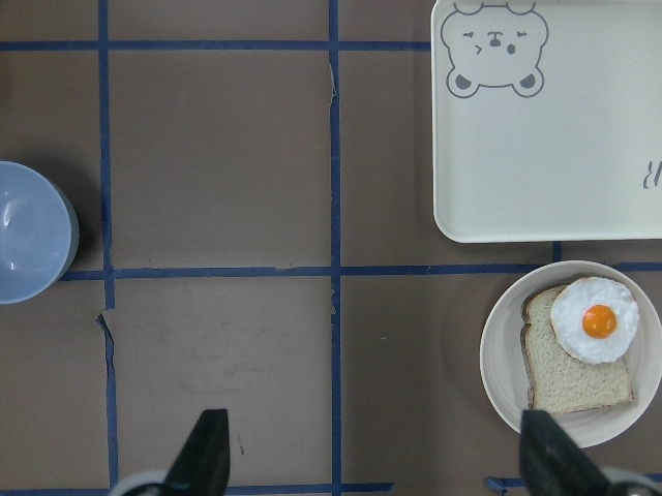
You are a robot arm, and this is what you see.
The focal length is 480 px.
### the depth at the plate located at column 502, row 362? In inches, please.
20 in.

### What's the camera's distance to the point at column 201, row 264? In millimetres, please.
507 mm.

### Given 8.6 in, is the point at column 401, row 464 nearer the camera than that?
No.

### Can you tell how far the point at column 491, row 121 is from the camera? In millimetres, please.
510 mm.

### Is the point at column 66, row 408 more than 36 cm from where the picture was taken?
Yes.

